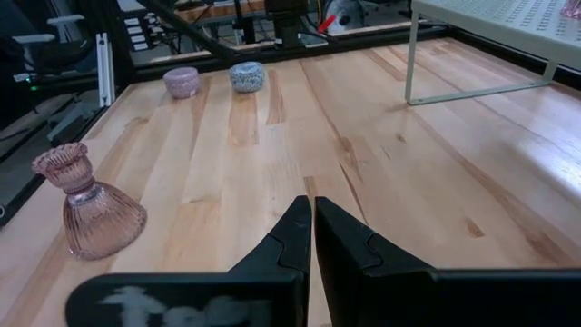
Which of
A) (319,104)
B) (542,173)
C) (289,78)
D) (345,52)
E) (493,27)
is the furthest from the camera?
(345,52)

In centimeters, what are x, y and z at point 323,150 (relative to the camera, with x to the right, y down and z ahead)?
(4.2, -1.4, 35.6)

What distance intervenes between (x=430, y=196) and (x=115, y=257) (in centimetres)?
29.1

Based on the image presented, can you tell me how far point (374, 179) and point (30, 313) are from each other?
312 millimetres

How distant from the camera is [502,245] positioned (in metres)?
0.227

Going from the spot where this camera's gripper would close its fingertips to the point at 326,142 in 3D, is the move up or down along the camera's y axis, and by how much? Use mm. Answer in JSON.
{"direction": "up", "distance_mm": 43}

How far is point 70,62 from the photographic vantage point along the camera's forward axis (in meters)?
2.076

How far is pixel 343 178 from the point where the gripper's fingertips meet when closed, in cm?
20.7

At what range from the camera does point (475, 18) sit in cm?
25.9

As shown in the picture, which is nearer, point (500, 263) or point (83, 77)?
point (500, 263)

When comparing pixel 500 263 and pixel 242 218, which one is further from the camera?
pixel 242 218

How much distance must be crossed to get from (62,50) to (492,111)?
259.4 centimetres

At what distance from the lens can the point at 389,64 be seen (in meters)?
0.558

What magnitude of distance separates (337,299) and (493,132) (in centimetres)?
36.3

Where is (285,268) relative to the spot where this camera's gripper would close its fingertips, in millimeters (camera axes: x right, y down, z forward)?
(-11, 3, -50)

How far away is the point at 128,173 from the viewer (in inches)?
14.16

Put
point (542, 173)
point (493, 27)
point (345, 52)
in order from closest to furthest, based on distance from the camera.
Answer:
1. point (493, 27)
2. point (542, 173)
3. point (345, 52)

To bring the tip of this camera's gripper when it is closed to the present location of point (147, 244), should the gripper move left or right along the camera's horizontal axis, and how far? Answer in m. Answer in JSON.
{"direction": "left", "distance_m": 0.138}

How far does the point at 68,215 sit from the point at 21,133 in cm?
301.7

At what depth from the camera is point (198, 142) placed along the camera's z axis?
40.5 cm

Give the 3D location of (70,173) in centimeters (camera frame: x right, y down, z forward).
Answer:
(-17.3, 0.9, 23.1)

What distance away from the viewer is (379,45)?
660mm

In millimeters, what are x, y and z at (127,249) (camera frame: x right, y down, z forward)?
(-146, 79, 264)

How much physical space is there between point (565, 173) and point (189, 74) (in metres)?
0.535

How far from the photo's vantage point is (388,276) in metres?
0.054

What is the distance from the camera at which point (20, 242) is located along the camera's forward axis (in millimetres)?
285

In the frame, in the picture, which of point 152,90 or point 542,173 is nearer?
point 542,173
